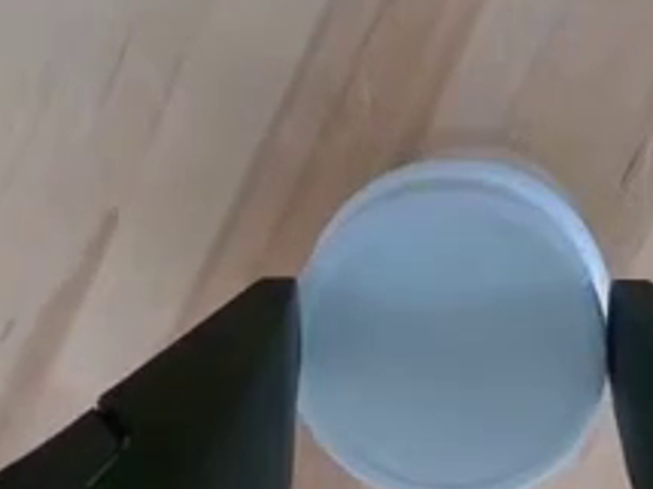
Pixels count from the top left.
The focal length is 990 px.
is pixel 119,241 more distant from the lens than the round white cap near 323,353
Yes.
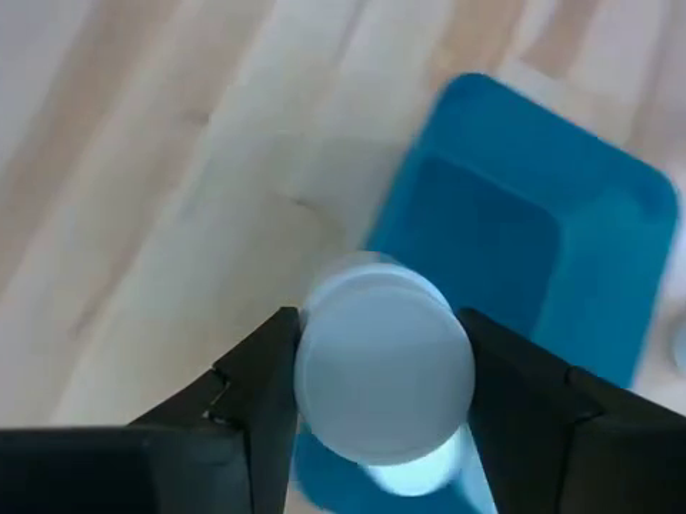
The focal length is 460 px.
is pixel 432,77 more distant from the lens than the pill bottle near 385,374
Yes.
